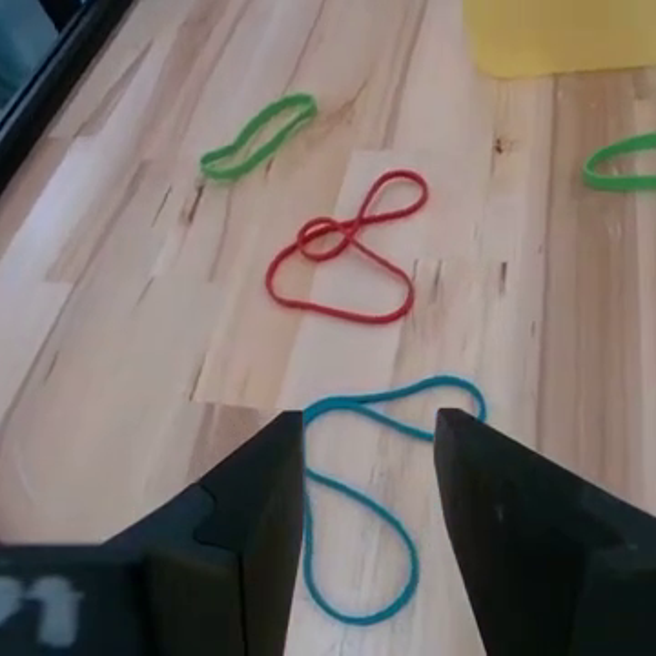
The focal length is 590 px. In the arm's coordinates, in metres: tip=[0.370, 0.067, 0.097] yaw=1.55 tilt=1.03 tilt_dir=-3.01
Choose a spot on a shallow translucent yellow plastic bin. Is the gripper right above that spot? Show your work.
Shallow translucent yellow plastic bin: pixel (538, 37)
Going straight down, the gripper lands at: (432, 584)
Gap right in the picture ~ 0.081 m
Gap up in the picture ~ 0.233 m
Picture right, in the arm's axes = (cos(yaw), sin(yaw)) = (cos(1.55), sin(1.55)) = (0.021, 1.000)
Picture up, in the arm's axes = (-sin(yaw), cos(yaw)) = (-1.000, 0.021)
Move = gap right * picture right + gap up * picture up = 0.081 * (0.021, 1.000) + 0.233 * (-1.000, 0.021) = (-0.231, 0.086) m
Goal = tip + move = (0.370, 0.067) + (-0.231, 0.086) = (0.139, 0.153) m
Distance to move = sqrt((-0.231)**2 + 0.086**2) = 0.246 m
Lined up (within 0.02 m)? 0.246 >= 0.02, so no
